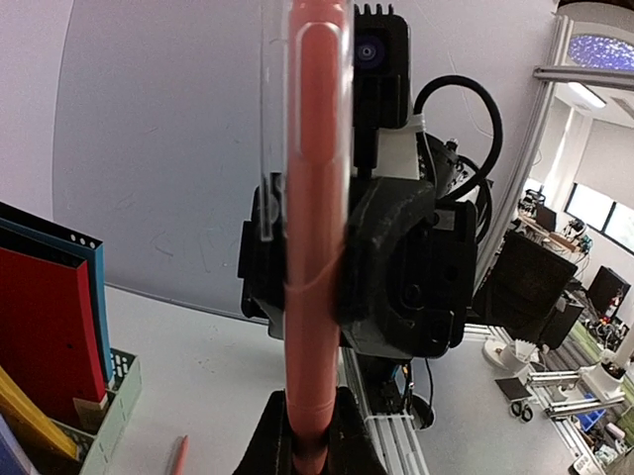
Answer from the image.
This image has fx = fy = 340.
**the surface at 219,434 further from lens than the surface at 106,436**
yes

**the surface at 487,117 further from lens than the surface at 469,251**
yes

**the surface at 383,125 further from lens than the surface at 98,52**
no

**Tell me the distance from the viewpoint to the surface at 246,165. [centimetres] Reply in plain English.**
65.2 centimetres from the camera.

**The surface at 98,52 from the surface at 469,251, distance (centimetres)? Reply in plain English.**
roughly 73.6 centimetres

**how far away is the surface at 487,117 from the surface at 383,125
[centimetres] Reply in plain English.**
Roughly 64.2 centimetres.

